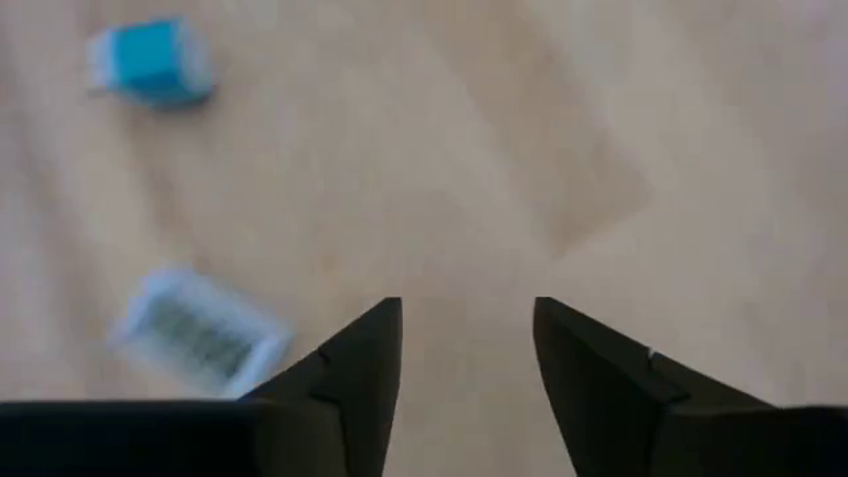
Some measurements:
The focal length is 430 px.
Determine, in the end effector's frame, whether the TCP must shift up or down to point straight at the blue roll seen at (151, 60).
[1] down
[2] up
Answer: 2
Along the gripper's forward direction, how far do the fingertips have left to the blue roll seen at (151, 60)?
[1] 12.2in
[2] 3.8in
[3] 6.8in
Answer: 2
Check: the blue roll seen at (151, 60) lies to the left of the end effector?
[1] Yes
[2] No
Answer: 1
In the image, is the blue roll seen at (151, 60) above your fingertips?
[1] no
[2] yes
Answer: 2
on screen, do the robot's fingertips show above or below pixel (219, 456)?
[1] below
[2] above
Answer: 2
